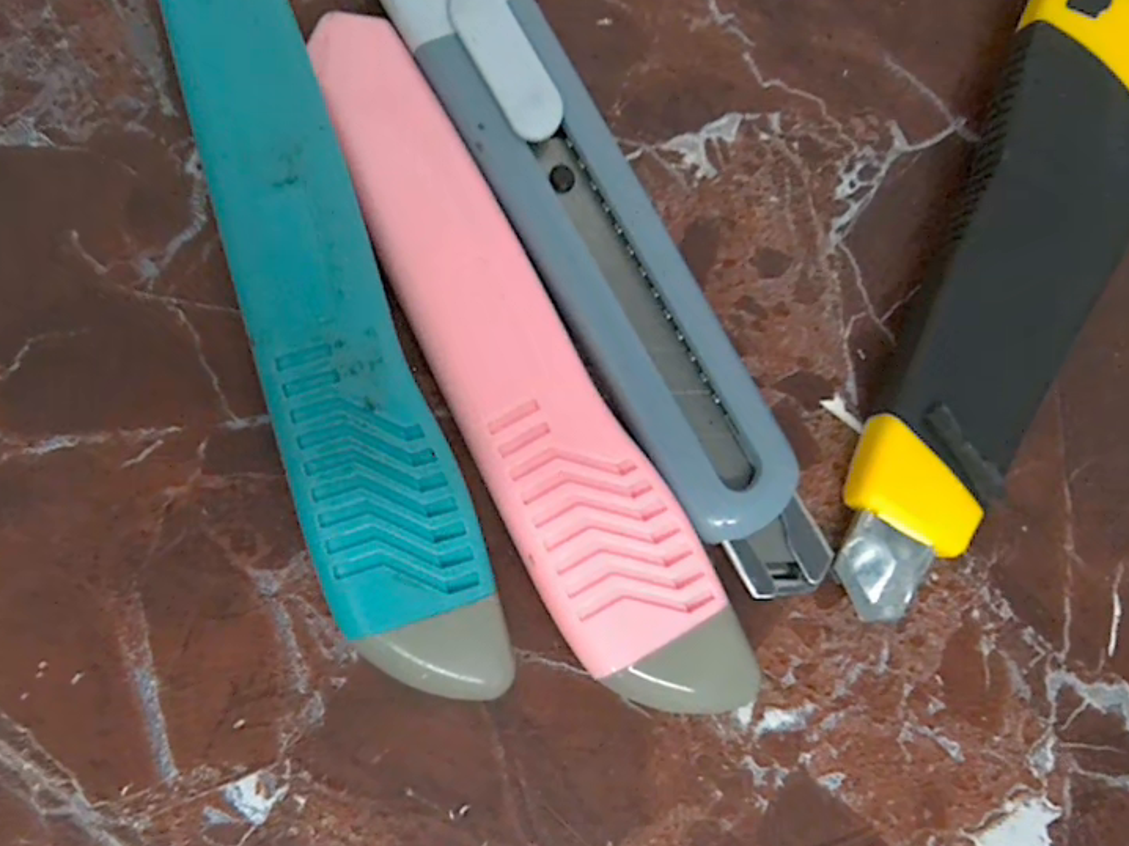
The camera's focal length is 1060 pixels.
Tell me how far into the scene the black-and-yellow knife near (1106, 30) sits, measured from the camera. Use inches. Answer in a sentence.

It's roughly 9.1 in from the lens.

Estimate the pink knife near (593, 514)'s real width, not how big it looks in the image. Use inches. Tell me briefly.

Looks like 1.1 in.

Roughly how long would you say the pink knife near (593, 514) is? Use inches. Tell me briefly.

Around 6.2 in long.

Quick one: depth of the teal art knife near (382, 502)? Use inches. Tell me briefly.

Roughly 8.3 in.

